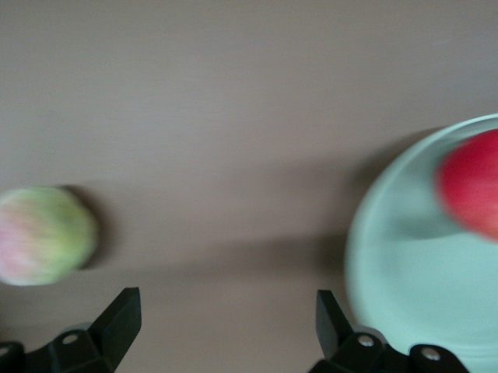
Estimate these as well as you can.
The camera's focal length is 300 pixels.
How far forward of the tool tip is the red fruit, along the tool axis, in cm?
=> The forward offset of the red fruit from the gripper's fingertips along the approach axis is 3.8 cm.
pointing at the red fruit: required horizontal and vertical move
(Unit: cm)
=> Aligning the claw with the red fruit in the tool frame takes 15.3 cm to the right and 6.5 cm up.
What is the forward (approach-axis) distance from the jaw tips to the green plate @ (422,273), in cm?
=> To be level with the green plate, the gripper must still advance 8.7 cm.
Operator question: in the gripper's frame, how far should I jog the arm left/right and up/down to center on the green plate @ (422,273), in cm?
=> The alignment correction needed for the green plate @ (422,273) in the gripper frame is 15.8 cm to the right and 2.4 cm down.
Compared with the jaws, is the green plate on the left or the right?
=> In this image, the green plate sits on the gripper's right.
